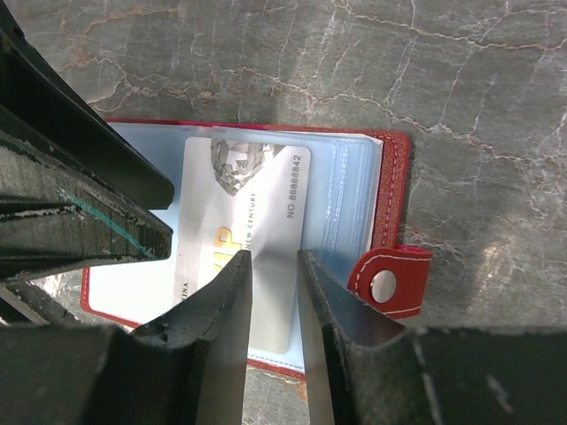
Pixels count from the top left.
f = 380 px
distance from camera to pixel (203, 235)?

Approximately 0.164 m.

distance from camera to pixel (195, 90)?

Approximately 0.177 m.

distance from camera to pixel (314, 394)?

Approximately 0.087 m.

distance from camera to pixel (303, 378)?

Approximately 0.160 m.

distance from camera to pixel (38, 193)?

Approximately 0.112 m.

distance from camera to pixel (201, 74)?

Approximately 0.175 m.

